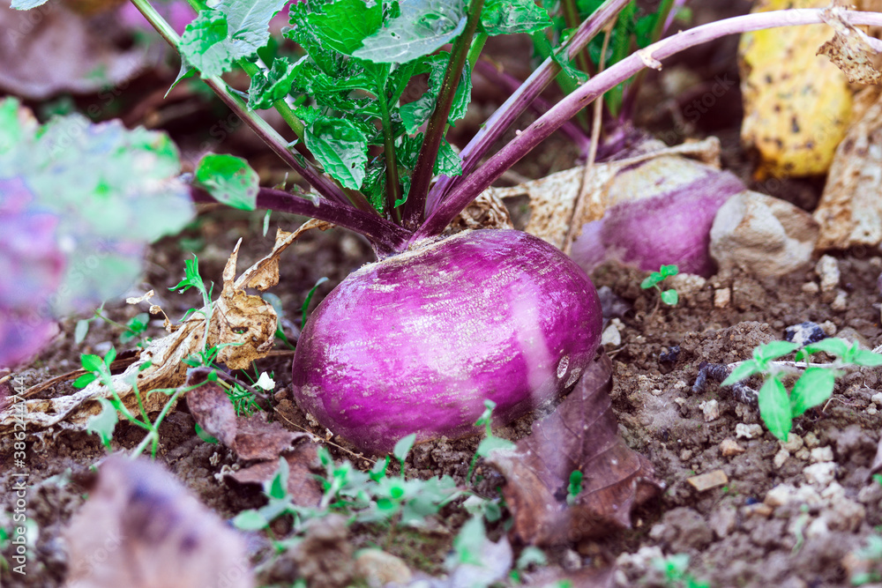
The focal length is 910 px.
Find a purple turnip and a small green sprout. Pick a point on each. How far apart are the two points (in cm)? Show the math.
Purple turnip: at (447, 338), depth ~ 28.8 cm
Small green sprout: at (117, 404), depth ~ 28.3 cm
Difference in the image plane ~ 10.4 cm
Depth difference = 28.8 - 28.3 = 0.5 cm
Distance = sqrt(difference in the image plane**2 + depth difference**2) = sqrt(10.4**2 + 0.5**2) = 10.4 cm
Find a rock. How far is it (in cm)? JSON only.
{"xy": [762, 234], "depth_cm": 36.4}
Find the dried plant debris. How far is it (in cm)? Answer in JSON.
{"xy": [569, 455], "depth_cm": 27.1}
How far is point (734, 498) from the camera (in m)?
0.260
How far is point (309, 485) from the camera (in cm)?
26.9
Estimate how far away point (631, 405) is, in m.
0.303
